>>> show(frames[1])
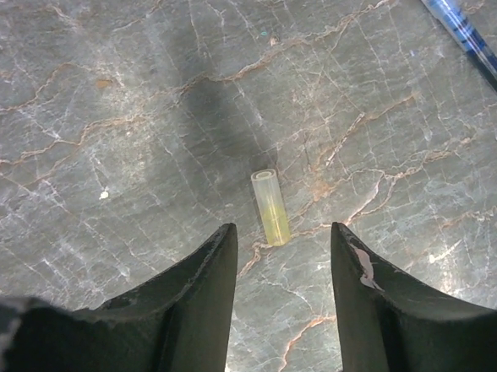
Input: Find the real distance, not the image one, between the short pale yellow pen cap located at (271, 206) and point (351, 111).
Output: about 6.2 cm
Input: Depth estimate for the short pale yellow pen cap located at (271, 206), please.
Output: about 17.9 cm
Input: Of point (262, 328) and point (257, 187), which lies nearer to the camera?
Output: point (257, 187)
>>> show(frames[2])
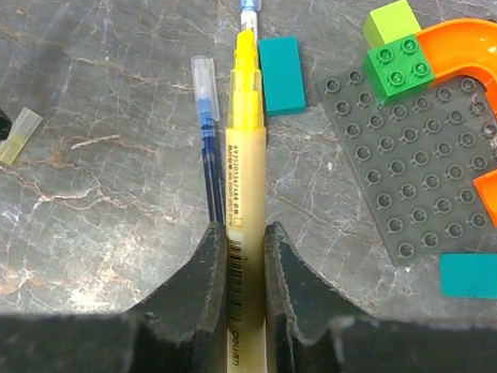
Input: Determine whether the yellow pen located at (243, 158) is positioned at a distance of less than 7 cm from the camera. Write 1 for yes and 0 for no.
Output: 0
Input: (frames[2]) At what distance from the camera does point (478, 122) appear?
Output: about 28.6 cm
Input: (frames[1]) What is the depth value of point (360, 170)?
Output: about 18.9 cm
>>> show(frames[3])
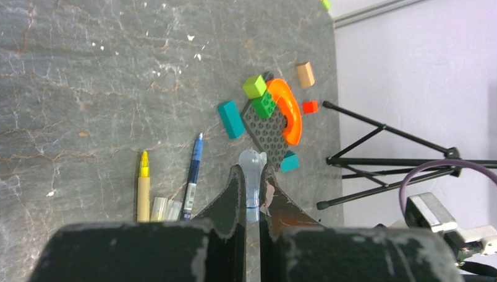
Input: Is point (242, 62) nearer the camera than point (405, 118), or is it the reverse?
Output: point (242, 62)
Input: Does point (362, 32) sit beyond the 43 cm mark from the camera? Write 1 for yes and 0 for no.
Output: 1
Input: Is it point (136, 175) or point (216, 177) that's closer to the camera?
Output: point (136, 175)
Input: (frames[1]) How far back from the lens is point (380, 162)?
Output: about 18.9 cm
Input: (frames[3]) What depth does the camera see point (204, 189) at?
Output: about 33.4 cm
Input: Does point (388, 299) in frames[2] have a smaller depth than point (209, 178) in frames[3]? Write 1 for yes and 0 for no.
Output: 1
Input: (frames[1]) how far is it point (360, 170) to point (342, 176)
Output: about 1.0 cm
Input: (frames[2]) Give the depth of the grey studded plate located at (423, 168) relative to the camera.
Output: about 28.4 cm
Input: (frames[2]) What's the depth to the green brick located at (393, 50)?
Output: about 27.7 cm
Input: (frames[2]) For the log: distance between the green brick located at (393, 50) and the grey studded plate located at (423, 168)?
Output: about 7.4 cm
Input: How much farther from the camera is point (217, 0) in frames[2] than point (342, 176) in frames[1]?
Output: 13.2 cm
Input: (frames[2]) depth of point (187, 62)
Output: about 31.4 cm
